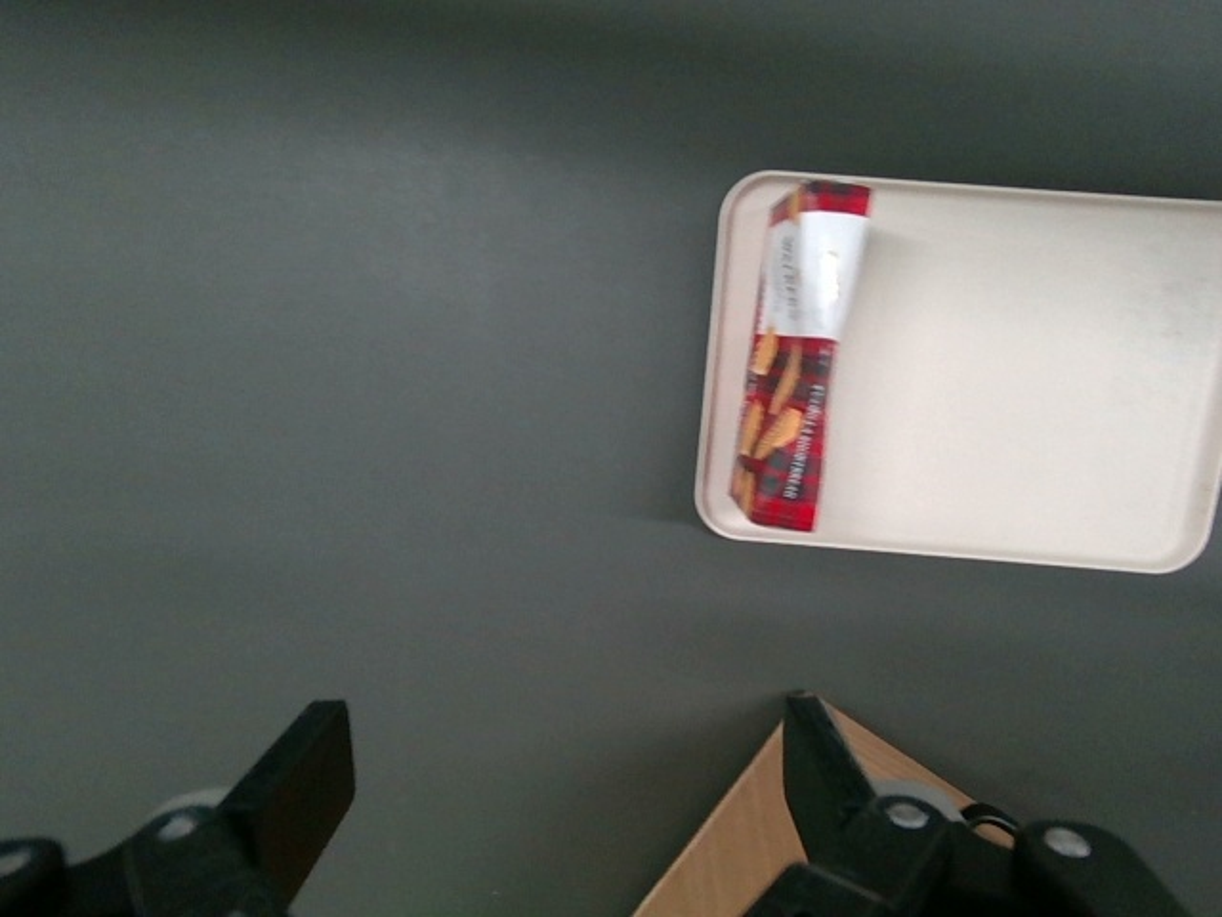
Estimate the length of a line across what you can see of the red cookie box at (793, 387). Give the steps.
Actual span ≈ 20.8 cm
Edges: (774, 529), (823, 182)
Span in the image = sqrt((823 - 774)^2 + (529 - 182)^2) = 350 px
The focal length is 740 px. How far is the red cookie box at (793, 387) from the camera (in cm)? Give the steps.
Depth = focal length * actual span / span in the image = 740 * 20.8 / 350 = 44.0 cm
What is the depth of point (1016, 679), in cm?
57.4
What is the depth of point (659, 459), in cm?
56.2
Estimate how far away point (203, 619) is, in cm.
60.4
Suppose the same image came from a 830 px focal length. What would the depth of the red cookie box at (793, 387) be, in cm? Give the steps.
Depth = focal length * actual span / span in the image = 830 * 20.8 / 350 = 49.3 cm
